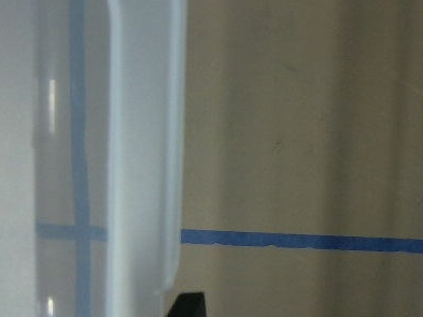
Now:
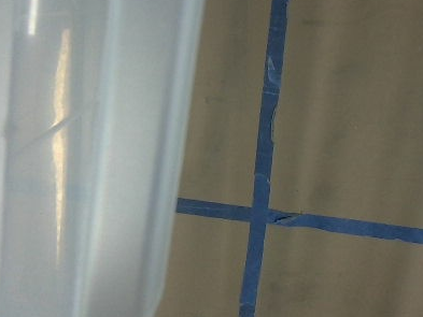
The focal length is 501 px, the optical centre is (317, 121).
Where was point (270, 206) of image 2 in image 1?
[93, 223]
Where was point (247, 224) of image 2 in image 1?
[73, 241]
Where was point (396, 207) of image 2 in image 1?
[211, 214]
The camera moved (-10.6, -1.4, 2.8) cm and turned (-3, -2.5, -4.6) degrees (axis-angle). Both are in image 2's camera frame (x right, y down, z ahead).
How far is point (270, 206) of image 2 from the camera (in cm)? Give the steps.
In image 1: (93, 223)
Lens distortion: small
Without the rotation = (93, 223) rotated by (3, 2.5, 4.6) degrees = (114, 177)
Parallax in x = 114 - 270 = -156 px
Pixels from centre = 114 - 317 = -203 px
Depth = (focal length * move right - pixels from centre * move ahead) / parallax = (501 * (-10.6) - (-203) * 2.8) / (-156) = (-5310.6 - (-568.4)) / (-156) = -4742.2 / (-156) = 30.4 cm
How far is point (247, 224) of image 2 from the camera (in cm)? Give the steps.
In image 1: (73, 241)
Lens distortion: small
Without the rotation = (73, 241) rotated by (3, 2.5, 4.6) degrees = (94, 193)
Parallax in x = 94 - 247 = -153 px
Pixels from centre = 94 - 317 = -223 px
Depth = (focal length * move right - pixels from centre * move ahead) / parallax = (501 * (-10.6) - (-223) * 2.8) / (-153) = (-5310.6 - (-624.4)) / (-153) = -4686.2 / (-153) = 30.6 cm
